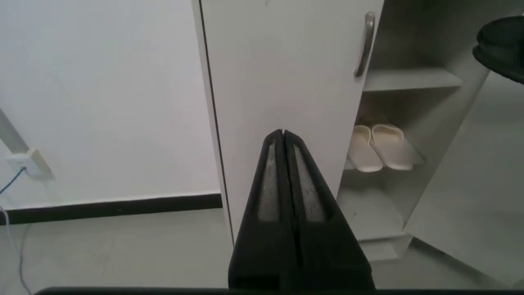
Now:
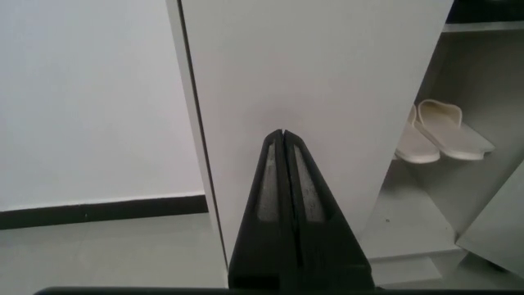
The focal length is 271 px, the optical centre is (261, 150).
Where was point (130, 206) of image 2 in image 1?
[155, 203]
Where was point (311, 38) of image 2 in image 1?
[288, 105]
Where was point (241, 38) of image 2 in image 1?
[249, 107]
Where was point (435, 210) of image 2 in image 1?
[392, 205]
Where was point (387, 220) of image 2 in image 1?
[354, 213]
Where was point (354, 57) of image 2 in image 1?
[313, 114]
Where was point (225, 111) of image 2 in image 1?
[238, 143]
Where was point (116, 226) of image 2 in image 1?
[144, 219]
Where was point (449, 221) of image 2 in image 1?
[400, 214]
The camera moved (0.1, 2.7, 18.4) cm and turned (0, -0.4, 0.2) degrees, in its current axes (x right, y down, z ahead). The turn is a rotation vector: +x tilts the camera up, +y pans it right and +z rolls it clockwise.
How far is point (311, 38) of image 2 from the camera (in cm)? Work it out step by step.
Same point in image 1: (288, 105)
Lens distortion: small
Without the rotation = (288, 105) rotated by (0, 0.4, -0.2) degrees = (290, 105)
Parallax in y = 105 − 38 = 67 px
Pixels from centre = 105 − 150 = -45 px
Depth = (focal length × move down − pixels from centre × move ahead) ÷ parallax = (271 × 2.7 − (-45) × 18.4) ÷ 67 = (731.7 − (-828)) ÷ 67 = 1559.7 ÷ 67 = 23.3 cm
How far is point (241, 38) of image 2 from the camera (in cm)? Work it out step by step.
Same point in image 1: (249, 107)
Lens distortion: small
Without the rotation = (249, 107) rotated by (0, 0.4, -0.2) degrees = (251, 107)
Parallax in y = 107 − 38 = 69 px
Pixels from centre = 107 − 150 = -43 px
Depth = (focal length × move down − pixels from centre × move ahead) ÷ parallax = (271 × 2.7 − (-43) × 18.4) ÷ 69 = (731.7 − (-791.2)) ÷ 69 = 1522.9 ÷ 69 = 22.1 cm
